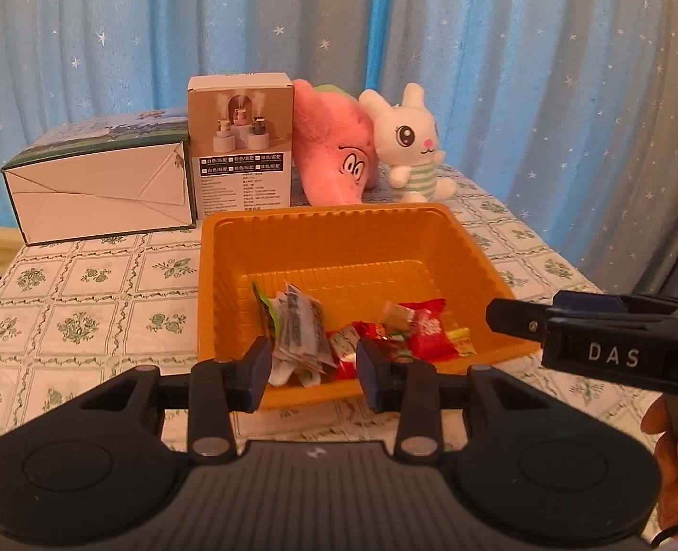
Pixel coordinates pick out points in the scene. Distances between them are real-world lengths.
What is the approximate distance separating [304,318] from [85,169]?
33.5cm

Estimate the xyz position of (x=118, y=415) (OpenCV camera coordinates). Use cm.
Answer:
(-4.8, 3.1, 6.3)

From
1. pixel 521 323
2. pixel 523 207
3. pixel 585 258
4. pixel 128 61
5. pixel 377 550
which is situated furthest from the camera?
pixel 585 258

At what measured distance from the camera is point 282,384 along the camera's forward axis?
25.8 centimetres

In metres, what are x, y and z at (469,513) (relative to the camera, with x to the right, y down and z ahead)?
(0.021, 0.038, 0.045)

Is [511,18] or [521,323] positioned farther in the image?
[511,18]

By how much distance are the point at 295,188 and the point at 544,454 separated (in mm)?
506

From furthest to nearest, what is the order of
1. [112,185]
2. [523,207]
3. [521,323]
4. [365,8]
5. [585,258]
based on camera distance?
[585,258] → [523,207] → [365,8] → [112,185] → [521,323]

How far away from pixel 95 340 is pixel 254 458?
1.036ft

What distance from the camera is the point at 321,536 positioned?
4.2cm

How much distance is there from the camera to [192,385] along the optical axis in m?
0.082

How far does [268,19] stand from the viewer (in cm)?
54.8

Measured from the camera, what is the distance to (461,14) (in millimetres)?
513

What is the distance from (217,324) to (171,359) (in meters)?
0.079

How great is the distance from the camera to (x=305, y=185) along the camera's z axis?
0.481 metres

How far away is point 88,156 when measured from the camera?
338 millimetres

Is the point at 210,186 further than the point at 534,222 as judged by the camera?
No

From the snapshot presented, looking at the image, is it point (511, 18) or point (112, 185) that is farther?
point (511, 18)

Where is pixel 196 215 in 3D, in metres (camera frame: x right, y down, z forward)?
(-0.193, -0.082, 0.453)

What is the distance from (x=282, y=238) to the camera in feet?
1.209

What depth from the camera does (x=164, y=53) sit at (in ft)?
1.939

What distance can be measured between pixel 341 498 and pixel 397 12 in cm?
69.6

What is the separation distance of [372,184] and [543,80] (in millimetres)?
541
